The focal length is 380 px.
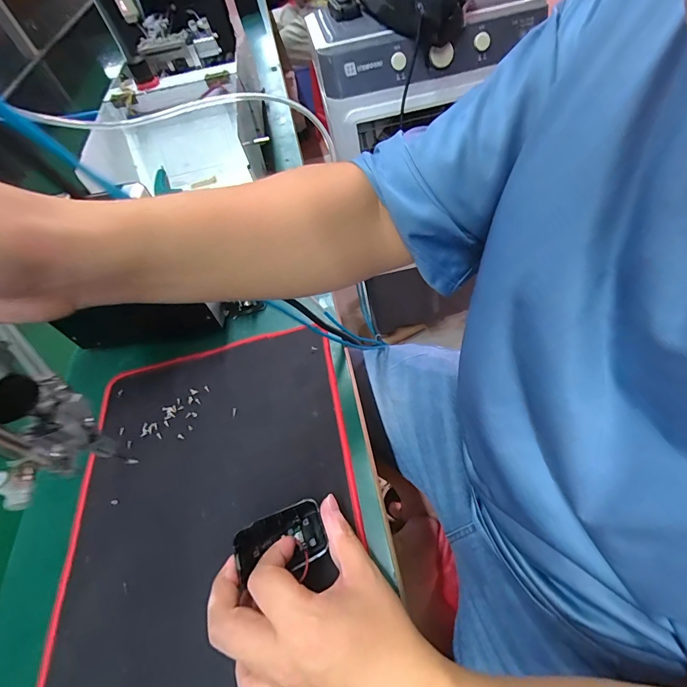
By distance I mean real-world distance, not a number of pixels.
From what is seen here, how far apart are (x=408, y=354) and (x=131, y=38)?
66.1 centimetres

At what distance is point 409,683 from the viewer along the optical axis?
0.766ft

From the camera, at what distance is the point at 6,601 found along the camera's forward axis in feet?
1.126

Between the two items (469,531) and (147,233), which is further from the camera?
(469,531)

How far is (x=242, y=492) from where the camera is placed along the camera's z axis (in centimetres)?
37.8

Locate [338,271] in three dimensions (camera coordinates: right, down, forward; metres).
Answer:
(-0.003, -0.059, 0.303)

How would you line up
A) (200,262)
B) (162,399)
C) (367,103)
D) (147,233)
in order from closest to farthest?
(147,233)
(200,262)
(162,399)
(367,103)

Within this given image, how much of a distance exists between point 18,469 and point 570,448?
32.1cm

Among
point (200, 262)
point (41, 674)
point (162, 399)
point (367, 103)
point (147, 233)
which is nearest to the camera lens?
point (147, 233)

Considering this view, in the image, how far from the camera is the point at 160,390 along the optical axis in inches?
17.72

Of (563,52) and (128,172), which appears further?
(128,172)

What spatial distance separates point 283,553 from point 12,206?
0.267m

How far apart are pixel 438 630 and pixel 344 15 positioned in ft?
3.568

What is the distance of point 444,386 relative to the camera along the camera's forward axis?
1.690 feet

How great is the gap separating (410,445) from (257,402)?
8.82 inches

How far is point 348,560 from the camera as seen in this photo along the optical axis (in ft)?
0.934

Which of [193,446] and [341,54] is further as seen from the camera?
[341,54]

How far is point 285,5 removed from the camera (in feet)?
5.676

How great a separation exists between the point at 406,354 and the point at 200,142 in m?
0.489

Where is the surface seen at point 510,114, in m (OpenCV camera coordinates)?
(0.108, -0.147, 0.227)

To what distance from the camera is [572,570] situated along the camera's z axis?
30.8 centimetres

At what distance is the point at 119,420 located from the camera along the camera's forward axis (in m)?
0.435

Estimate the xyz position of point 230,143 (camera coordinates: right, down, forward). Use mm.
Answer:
(-191, -345, 647)
